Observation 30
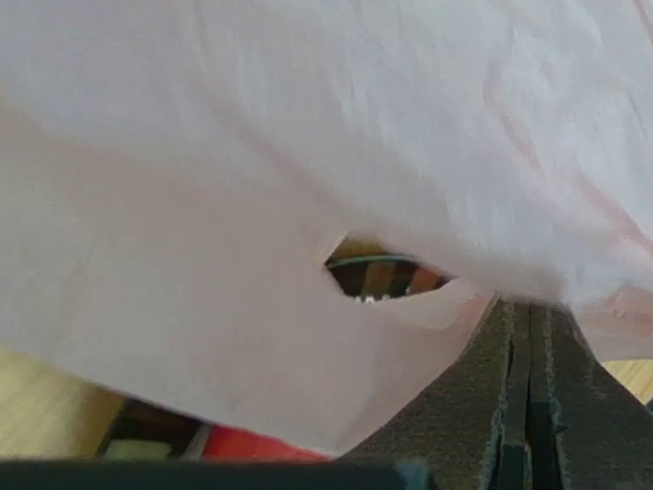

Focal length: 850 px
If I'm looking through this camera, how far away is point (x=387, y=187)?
0.138 metres

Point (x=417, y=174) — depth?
0.135 metres

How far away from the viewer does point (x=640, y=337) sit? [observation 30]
0.129 metres

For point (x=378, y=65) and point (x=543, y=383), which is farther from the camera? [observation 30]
point (x=378, y=65)

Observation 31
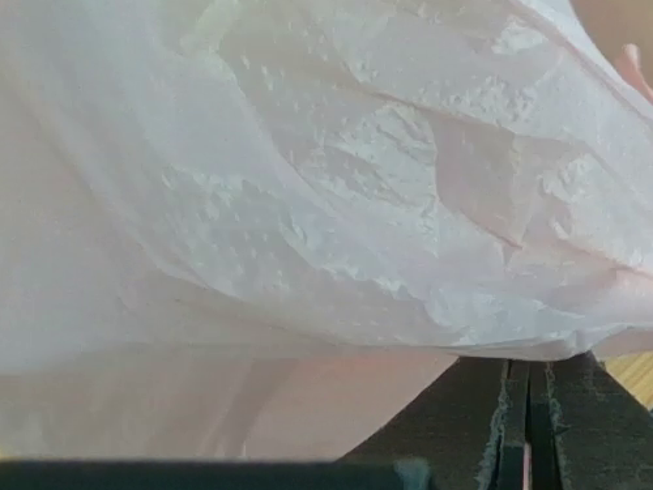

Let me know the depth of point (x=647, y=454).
0.077 metres

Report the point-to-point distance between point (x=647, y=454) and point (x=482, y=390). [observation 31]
0.024 metres

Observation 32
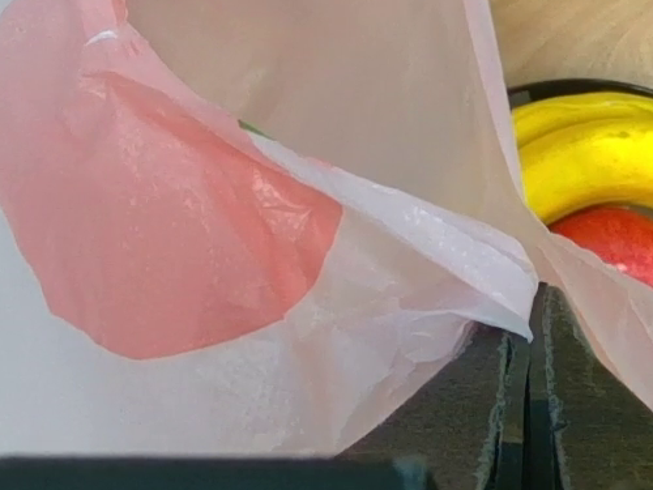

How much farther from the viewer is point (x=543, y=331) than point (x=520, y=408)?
0.025 metres

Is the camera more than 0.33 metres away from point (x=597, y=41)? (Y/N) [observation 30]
N

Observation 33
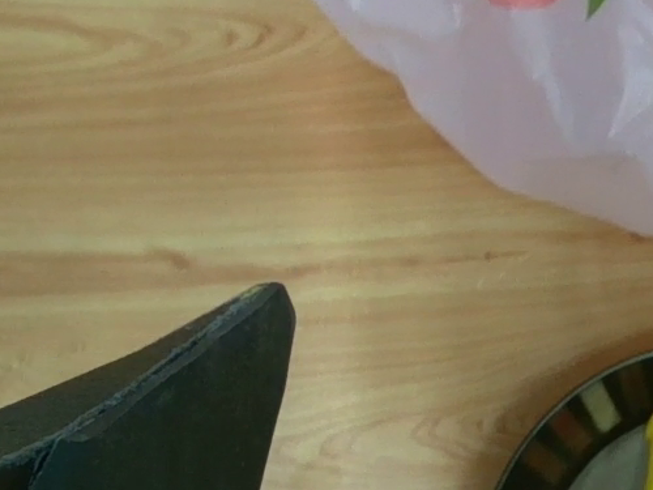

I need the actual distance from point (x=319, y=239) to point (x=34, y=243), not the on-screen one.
0.133 metres

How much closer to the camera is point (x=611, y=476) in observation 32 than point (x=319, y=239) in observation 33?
0.357 metres

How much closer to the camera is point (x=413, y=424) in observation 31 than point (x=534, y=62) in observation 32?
0.282 metres

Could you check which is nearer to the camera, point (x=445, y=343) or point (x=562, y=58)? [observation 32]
point (x=445, y=343)

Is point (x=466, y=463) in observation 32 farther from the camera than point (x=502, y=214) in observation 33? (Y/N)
N

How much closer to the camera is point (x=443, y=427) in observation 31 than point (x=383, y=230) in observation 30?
0.054 metres

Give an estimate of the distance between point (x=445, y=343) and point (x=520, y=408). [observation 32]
0.046 metres

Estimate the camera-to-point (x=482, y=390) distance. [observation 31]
0.098 metres

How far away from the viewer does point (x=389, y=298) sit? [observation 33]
0.421 metres

